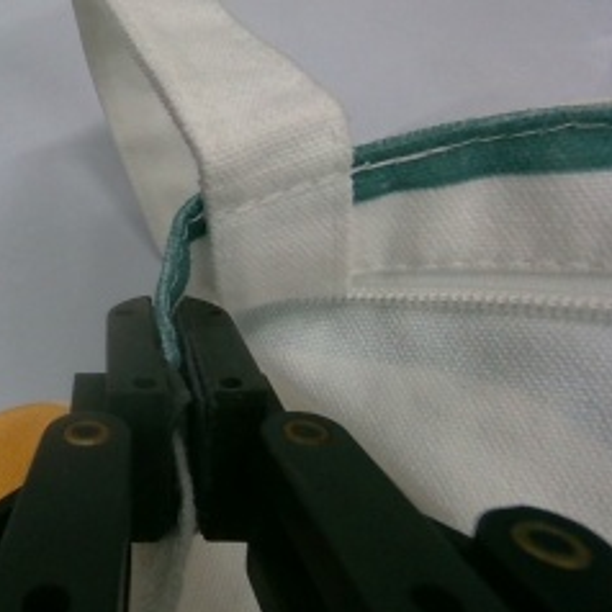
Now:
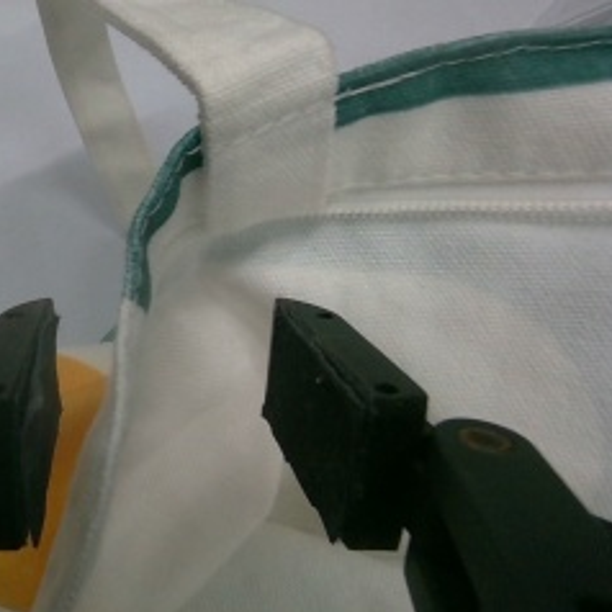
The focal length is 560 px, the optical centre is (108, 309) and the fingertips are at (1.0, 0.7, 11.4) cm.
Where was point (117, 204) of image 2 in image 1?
[155, 223]
